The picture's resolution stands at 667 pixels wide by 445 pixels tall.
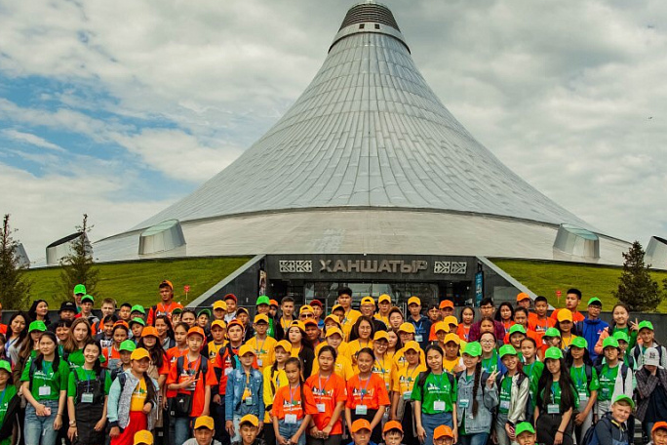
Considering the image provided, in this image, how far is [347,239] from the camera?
21.5 meters

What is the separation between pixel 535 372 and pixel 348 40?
3504cm

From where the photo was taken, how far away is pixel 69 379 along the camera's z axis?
5.42 metres

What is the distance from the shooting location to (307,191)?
2810 cm

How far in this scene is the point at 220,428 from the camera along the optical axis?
18.3ft

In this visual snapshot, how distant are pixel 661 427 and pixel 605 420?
417mm

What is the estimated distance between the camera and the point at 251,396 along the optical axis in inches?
208

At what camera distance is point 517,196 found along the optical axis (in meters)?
30.3

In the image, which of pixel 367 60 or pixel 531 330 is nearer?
pixel 531 330

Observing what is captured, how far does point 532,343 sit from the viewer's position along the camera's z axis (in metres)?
5.08

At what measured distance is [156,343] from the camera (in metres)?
5.46

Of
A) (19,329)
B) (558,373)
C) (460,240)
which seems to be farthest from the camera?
(460,240)

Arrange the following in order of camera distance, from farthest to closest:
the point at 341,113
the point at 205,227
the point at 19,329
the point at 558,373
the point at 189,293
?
the point at 341,113 > the point at 205,227 > the point at 189,293 > the point at 19,329 > the point at 558,373

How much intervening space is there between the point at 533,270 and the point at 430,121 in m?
15.4

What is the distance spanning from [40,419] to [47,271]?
18.3 metres

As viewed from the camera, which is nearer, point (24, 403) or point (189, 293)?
point (24, 403)

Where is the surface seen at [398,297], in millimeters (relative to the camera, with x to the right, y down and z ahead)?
(1962, 2229, 18741)

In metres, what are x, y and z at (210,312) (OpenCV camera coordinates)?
(-2.32, 1.71, 12.19)

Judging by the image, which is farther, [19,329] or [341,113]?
[341,113]

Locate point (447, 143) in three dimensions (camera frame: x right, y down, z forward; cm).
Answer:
(593, -408, 3231)

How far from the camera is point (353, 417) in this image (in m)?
5.20

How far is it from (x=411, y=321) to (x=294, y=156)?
24602 millimetres

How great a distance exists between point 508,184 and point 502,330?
2597 cm
